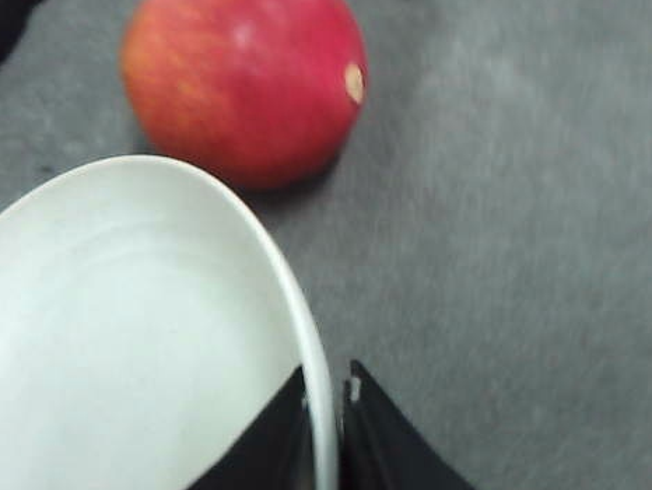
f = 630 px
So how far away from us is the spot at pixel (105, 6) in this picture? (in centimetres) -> 30.9 centimetres
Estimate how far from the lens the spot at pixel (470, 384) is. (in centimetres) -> 19.6 centimetres
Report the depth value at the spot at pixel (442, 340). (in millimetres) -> 203 millimetres
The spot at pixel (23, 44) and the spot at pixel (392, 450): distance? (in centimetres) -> 29.5 centimetres
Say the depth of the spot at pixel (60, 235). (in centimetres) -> 20.2 centimetres
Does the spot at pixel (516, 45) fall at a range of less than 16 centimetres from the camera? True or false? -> false
